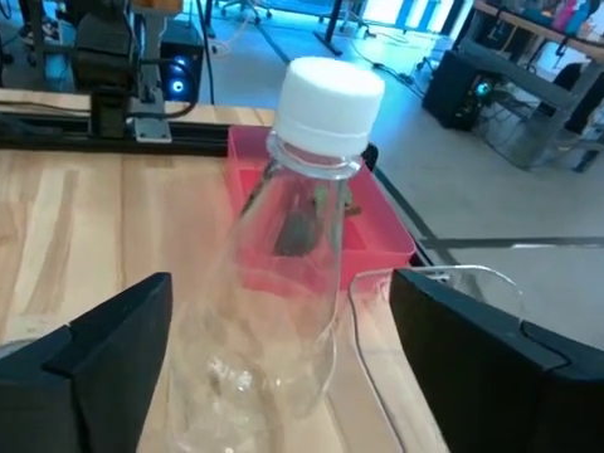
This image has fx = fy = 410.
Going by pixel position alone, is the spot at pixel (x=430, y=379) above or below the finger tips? In the frame, the spot at pixel (x=430, y=379) is below the finger tips.
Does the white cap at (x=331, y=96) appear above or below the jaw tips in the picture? The white cap at (x=331, y=96) appears above the jaw tips in the picture.
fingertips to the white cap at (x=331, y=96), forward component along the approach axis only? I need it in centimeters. Around 2.2 centimeters forward.
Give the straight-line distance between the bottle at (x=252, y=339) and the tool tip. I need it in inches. Looks like 3.0 inches.
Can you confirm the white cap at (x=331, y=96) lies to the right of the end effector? Yes.
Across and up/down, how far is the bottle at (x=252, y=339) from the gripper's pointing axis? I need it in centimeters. Move the gripper 1.1 centimeters left and 5.5 centimeters down.
